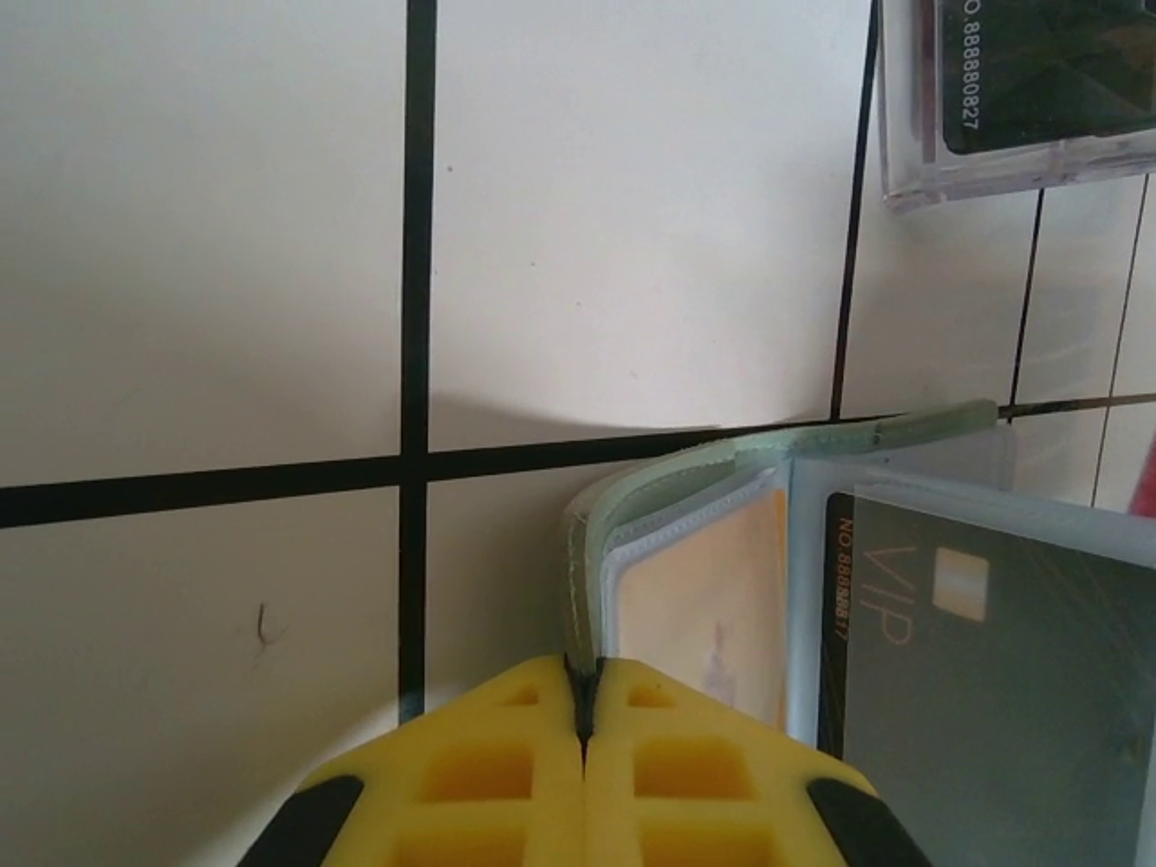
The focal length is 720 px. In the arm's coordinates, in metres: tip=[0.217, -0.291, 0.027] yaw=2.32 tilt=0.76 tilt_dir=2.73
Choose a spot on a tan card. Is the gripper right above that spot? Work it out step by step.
Tan card: at (712, 624)
Spot straight below the gripper: (503, 647)
Gap right in the picture ≈ 0.040 m
Gap up in the picture ≈ -0.006 m, after correcting for the viewing angle (in raw pixels, the point is above the landing spot)
Picture right, in the arm's axes = (cos(yaw), sin(yaw)) = (cos(2.32), sin(2.32)) = (-0.681, 0.732)
Picture up, in the arm's axes = (-sin(yaw), cos(yaw)) = (-0.732, -0.681)
Move = gap right × picture right + gap up × picture up = 0.040 × (-0.681, 0.732) + (-0.006) × (-0.732, -0.681) = (-0.023, 0.033) m
Goal = tip + move = (0.217, -0.291) + (-0.023, 0.033) = (0.194, -0.258) m
Length of the move = √((-0.023)² + 0.033²) = 0.040 m
Lined up (within 0.02 m)? 0.040 ≥ 0.02, so no
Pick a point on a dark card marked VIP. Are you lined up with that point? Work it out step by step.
Dark card marked VIP: at (987, 678)
Spot straight below the gripper: (503, 647)
Gap right in the picture ≈ 0.065 m
Gap up in the picture ≈ -0.010 m
Picture right, in the arm's axes = (cos(yaw), sin(yaw)) = (cos(2.32), sin(2.32)) = (-0.681, 0.732)
Picture up, in the arm's axes = (-sin(yaw), cos(yaw)) = (-0.732, -0.681)
Move = gap right × picture right + gap up × picture up = 0.065 × (-0.681, 0.732) + (-0.010) × (-0.732, -0.681) = (-0.037, 0.054) m
Goal = tip + move = (0.217, -0.291) + (-0.037, 0.054) = (0.180, -0.237) m
Length of the move = √((-0.037)² + 0.054²) = 0.065 m
Lined up (within 0.02 m)? 0.065 ≥ 0.02, so no
